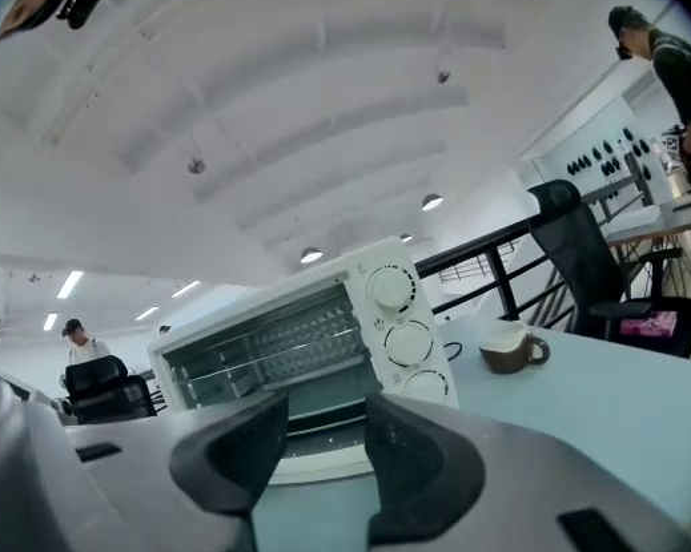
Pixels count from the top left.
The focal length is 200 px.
The spot at [478, 135] has a depth from the camera of 3.54 meters.
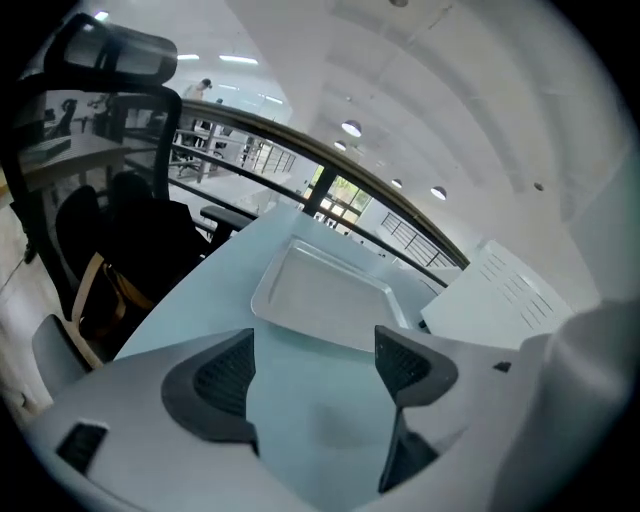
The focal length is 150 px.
The spot at [420, 303] has a depth from the camera of 0.45 meters.
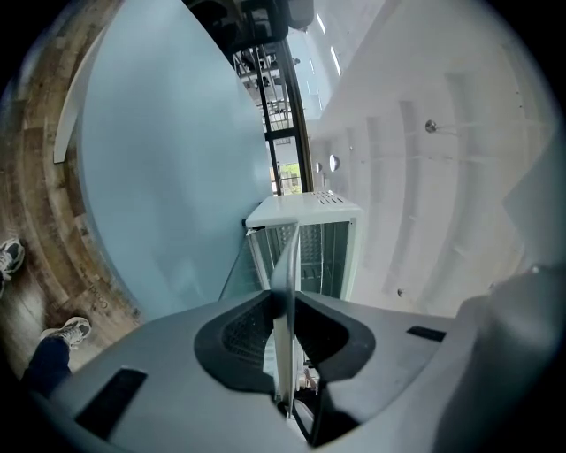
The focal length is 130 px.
The spot at [261, 165] has a depth from the camera of 0.56 meters.
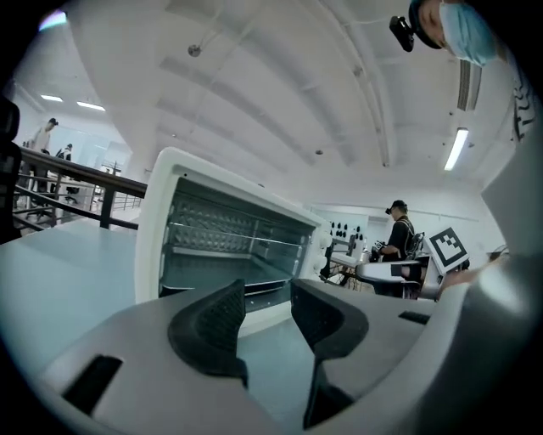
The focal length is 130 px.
The spot at [260, 308] has a depth from the camera of 0.26 meters.
